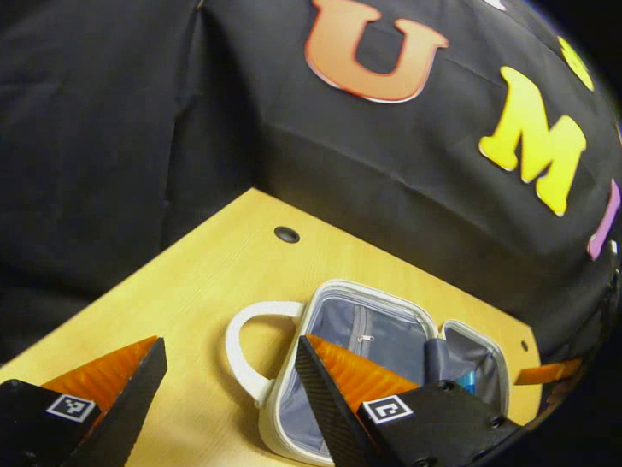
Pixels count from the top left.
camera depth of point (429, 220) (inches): 23
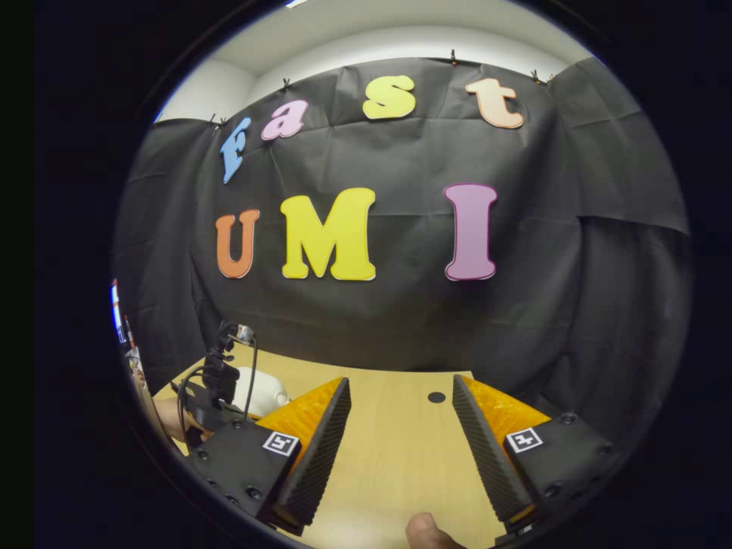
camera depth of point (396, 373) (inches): 31
